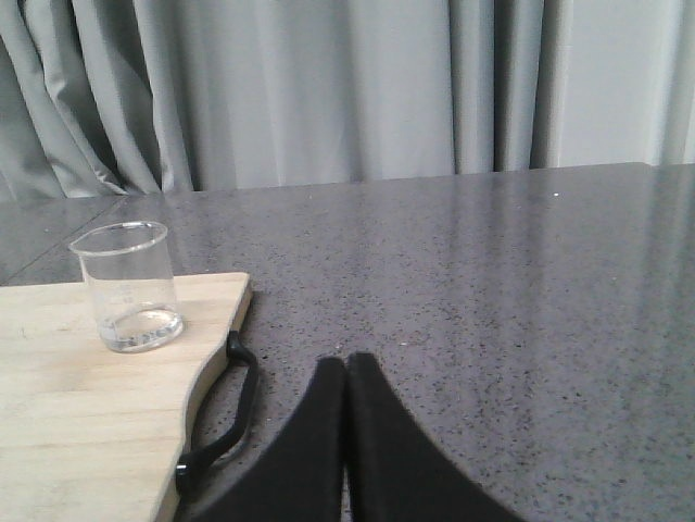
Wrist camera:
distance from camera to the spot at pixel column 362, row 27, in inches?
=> 25.3
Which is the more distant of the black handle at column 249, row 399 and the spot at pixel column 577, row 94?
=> spot at pixel column 577, row 94
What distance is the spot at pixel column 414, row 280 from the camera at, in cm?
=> 40.4
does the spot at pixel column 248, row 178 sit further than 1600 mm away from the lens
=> no
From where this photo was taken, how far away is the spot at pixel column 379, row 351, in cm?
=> 31.3
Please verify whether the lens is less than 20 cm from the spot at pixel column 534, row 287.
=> no
